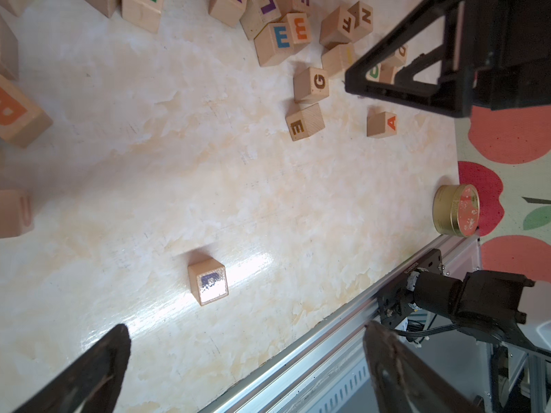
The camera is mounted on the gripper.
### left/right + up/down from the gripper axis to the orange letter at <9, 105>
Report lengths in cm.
Left 15.0 centimetres, up 7.3 centimetres.

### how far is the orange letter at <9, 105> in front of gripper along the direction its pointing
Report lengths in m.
Around 0.097 metres.

